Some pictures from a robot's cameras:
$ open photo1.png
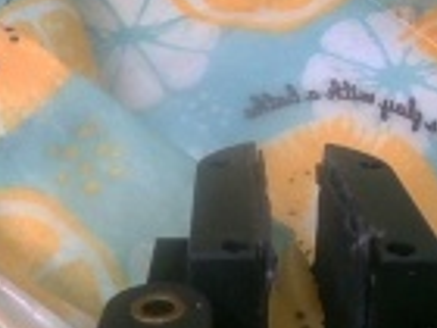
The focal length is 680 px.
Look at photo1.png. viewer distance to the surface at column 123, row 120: 10.5 centimetres
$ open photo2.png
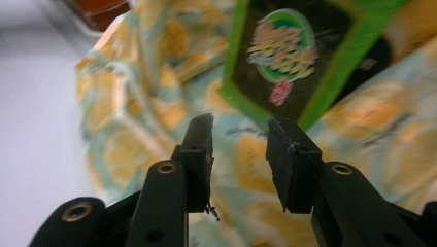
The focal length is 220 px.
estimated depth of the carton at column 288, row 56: 16.0 centimetres
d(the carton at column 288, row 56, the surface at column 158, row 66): 10.8 centimetres
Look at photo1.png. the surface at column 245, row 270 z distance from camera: 7.6 centimetres
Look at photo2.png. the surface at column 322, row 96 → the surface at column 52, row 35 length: 34.6 centimetres
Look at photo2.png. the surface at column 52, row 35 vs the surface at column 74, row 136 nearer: the surface at column 74, row 136
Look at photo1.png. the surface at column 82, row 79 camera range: 10.7 centimetres
